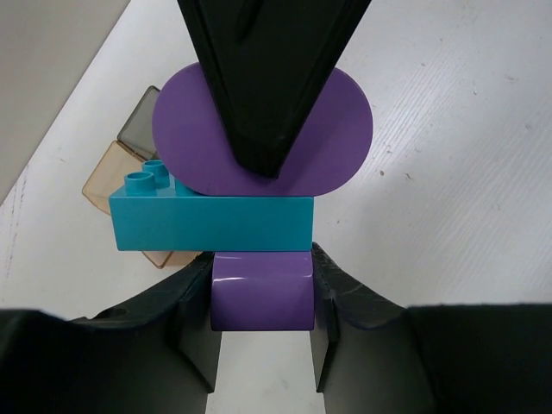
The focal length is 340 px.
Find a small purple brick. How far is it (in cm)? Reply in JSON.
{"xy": [260, 297], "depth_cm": 10.6}
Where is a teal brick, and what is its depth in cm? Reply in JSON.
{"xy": [216, 222], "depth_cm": 11.0}
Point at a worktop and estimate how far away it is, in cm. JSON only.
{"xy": [448, 172], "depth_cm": 34.2}
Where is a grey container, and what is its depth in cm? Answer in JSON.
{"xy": [139, 129], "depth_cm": 42.0}
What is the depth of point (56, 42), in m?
0.48
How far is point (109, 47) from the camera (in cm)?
52.8
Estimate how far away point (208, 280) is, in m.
0.11
